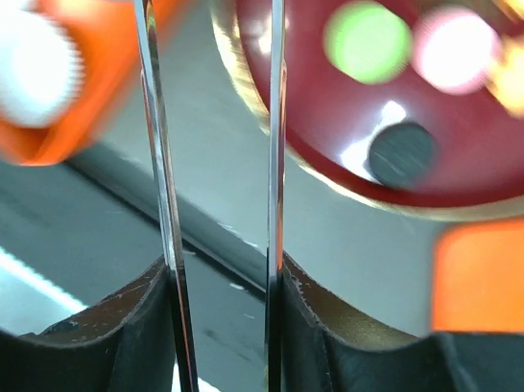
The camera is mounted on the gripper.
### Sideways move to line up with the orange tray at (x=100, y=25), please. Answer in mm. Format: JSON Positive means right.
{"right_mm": -93}

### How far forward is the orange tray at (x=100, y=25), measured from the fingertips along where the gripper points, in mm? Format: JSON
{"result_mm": 189}

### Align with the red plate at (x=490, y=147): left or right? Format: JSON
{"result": "right"}

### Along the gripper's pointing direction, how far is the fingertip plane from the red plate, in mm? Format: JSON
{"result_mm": 117}

